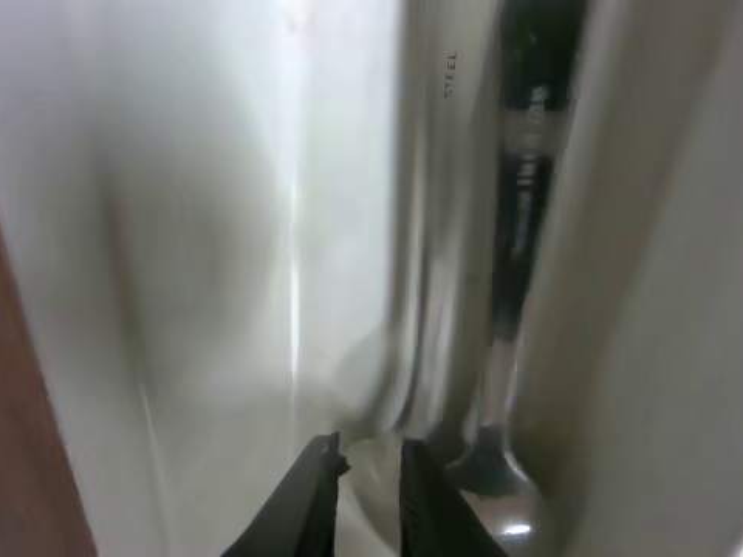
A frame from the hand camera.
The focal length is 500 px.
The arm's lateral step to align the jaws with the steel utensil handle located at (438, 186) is 15mm to the right.
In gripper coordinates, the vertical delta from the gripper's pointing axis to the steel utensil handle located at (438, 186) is 45mm up.
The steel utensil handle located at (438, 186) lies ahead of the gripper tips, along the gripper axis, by 30mm.
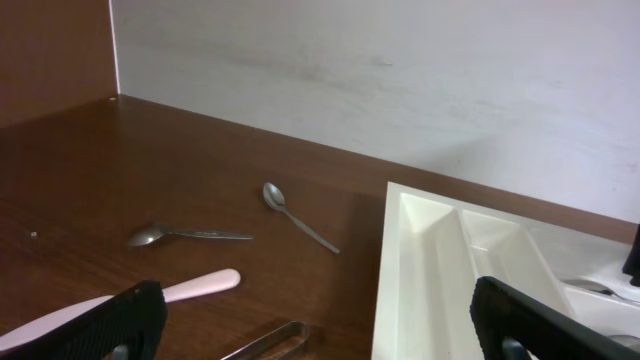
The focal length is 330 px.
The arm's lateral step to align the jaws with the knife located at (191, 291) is 115mm to the left.
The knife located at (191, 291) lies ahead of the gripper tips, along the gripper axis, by 144mm.
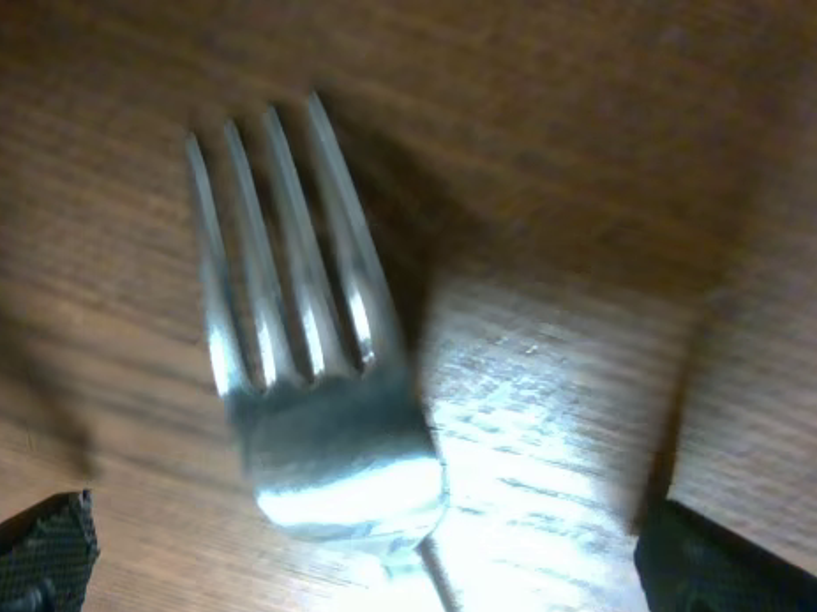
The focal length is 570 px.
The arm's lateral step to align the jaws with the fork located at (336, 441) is 3mm to the left.
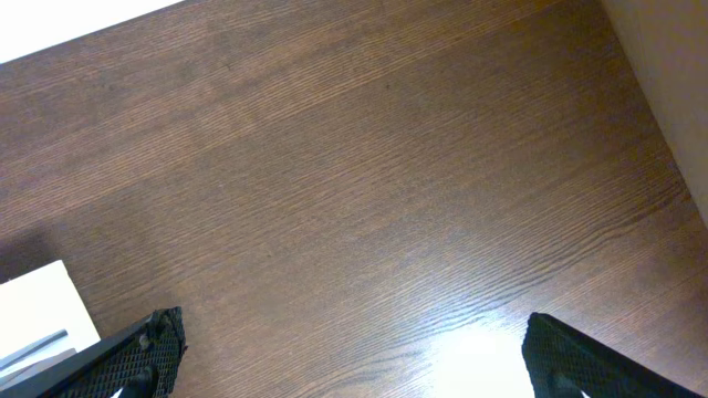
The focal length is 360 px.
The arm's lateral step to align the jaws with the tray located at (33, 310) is 277mm to the left.
